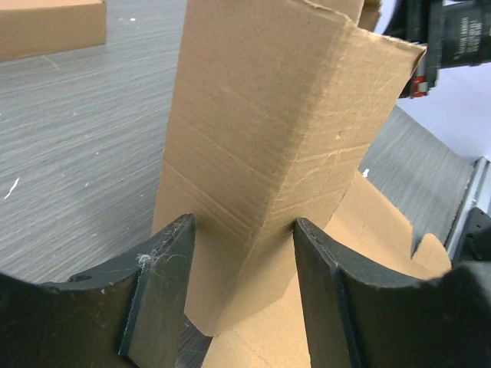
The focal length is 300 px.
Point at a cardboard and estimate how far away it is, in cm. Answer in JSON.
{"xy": [287, 90], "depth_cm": 10.7}
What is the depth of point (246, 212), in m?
0.134
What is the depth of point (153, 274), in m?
0.085
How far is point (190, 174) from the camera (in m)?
0.149
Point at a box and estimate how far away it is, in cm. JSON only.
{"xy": [268, 340], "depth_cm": 27.0}
